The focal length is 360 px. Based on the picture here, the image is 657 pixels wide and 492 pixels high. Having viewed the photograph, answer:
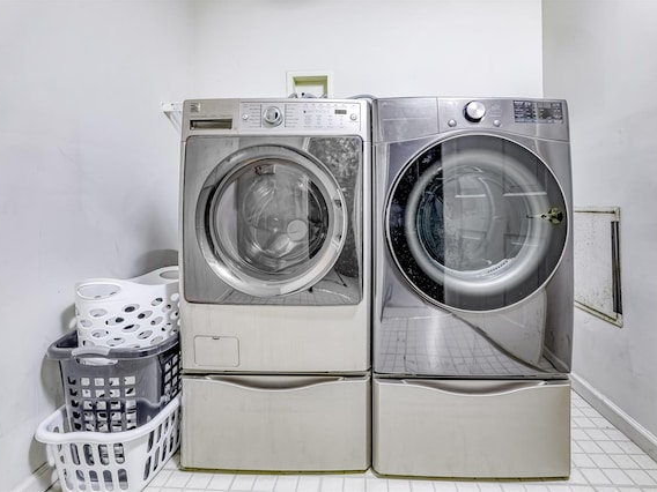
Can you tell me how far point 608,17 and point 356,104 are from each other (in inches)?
48.8

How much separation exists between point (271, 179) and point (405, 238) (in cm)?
48

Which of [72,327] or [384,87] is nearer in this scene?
[72,327]

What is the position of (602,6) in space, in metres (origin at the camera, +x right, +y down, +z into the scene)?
(1.18, -1.04, 1.52)

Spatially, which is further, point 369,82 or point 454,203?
point 369,82

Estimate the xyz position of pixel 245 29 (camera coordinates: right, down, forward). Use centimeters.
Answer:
(-50, -130, 215)

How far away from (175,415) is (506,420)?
1145 millimetres

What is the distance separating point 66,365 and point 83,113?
0.87 metres

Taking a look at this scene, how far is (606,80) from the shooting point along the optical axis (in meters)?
1.49

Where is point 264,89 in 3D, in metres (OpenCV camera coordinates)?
(-0.38, -0.94, 2.15)

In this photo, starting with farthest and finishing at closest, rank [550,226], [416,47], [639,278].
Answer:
[416,47], [639,278], [550,226]

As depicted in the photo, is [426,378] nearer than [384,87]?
Yes

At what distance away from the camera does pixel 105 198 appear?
4.62 feet

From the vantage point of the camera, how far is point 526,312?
115cm

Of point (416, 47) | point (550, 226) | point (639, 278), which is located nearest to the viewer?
point (550, 226)

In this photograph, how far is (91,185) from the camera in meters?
1.34

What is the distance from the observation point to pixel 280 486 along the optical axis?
1.17m

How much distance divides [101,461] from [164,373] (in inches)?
11.4

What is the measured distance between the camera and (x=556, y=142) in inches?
44.2

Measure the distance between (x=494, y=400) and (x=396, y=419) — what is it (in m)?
0.33

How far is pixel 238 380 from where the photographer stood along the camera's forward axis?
1.21 meters

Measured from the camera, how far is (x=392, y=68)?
2092mm

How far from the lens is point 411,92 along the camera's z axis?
209 cm
